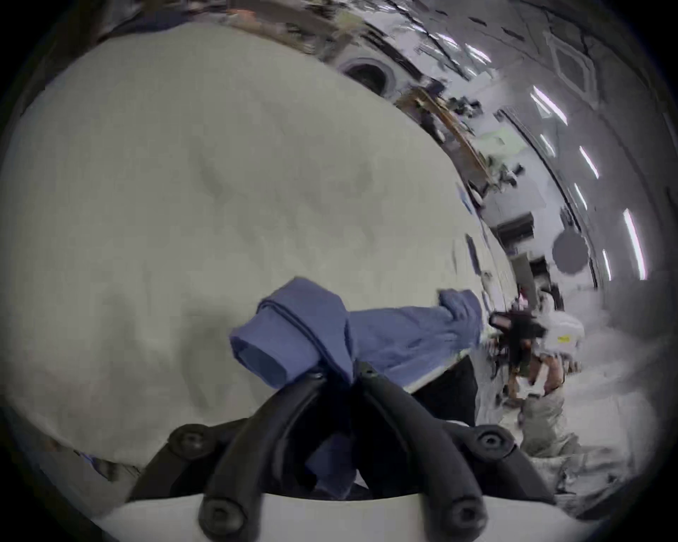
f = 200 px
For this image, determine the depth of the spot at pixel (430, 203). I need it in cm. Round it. That's 57 cm.
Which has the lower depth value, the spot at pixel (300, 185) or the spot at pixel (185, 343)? The nearer one is the spot at pixel (185, 343).
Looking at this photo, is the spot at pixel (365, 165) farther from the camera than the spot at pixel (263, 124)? yes
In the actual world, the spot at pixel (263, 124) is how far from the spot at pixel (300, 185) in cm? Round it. They're about 14 cm apart.
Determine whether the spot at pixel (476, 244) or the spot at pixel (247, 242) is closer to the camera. The spot at pixel (247, 242) is the nearer one.
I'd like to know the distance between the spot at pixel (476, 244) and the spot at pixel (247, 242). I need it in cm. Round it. Just about 94 cm.
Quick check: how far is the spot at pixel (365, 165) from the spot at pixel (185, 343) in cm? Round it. Just about 45 cm.
